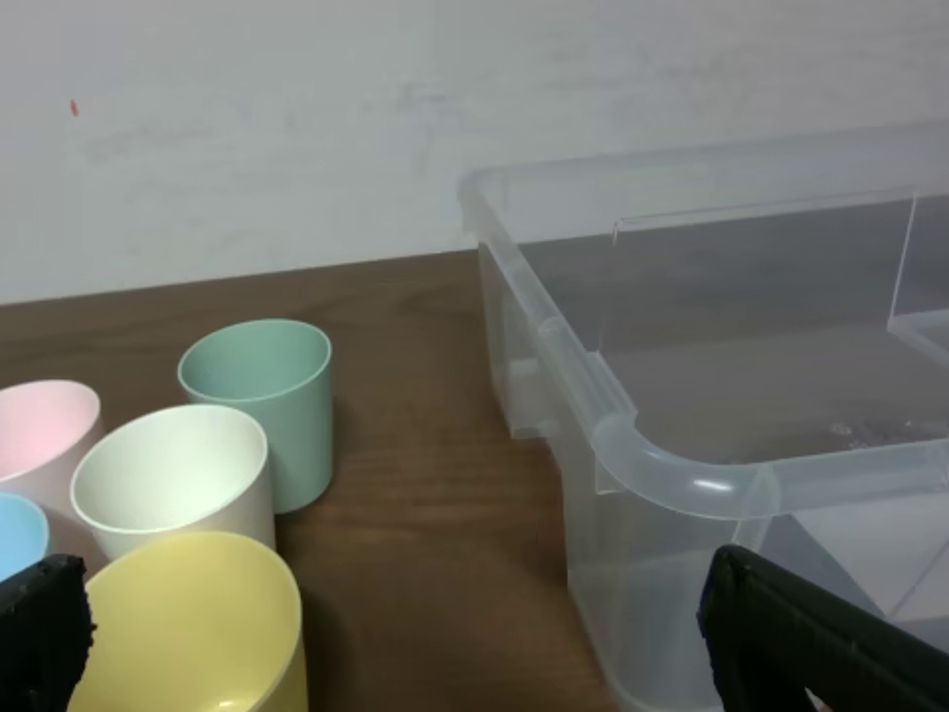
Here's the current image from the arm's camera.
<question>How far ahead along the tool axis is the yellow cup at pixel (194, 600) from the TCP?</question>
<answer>3.7 in</answer>
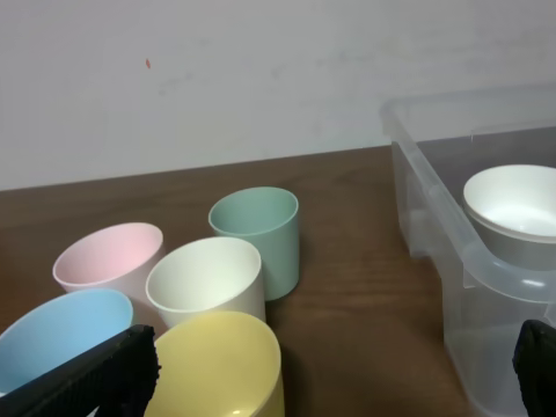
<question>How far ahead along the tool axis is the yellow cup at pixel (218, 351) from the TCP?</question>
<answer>3.7 in</answer>
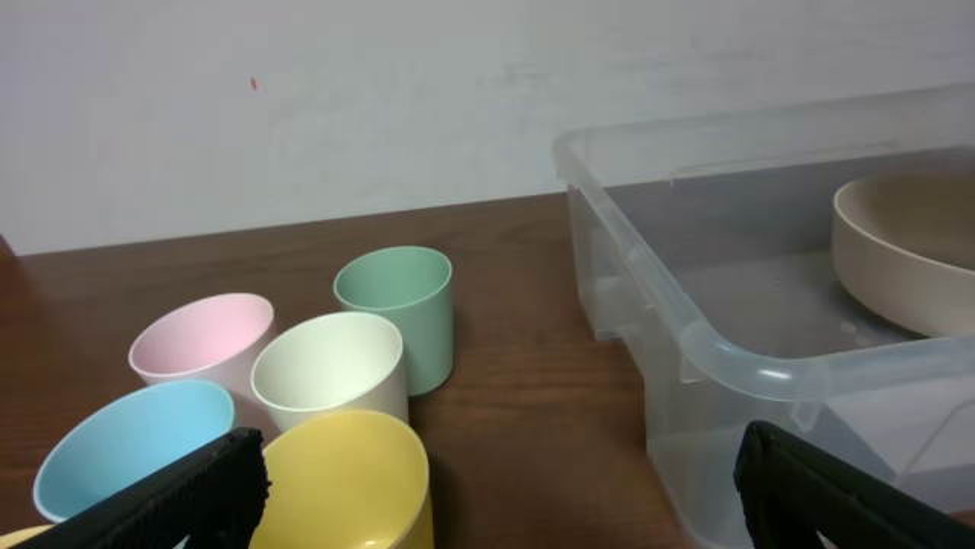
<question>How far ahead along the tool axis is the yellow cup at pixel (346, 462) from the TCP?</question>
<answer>3.7 in</answer>
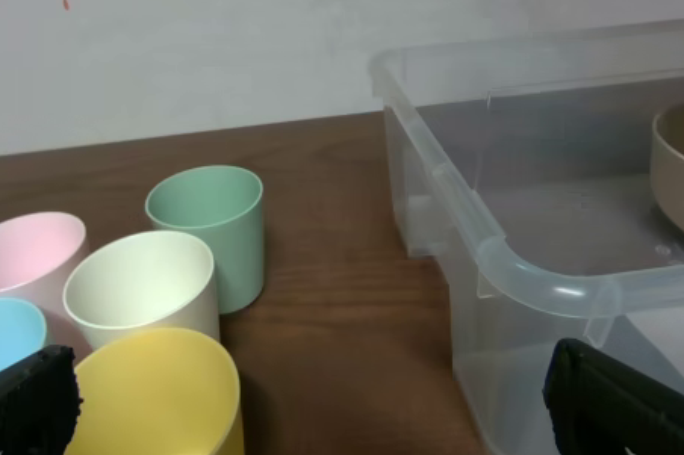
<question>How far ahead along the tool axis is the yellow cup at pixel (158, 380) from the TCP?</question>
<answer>3.7 in</answer>
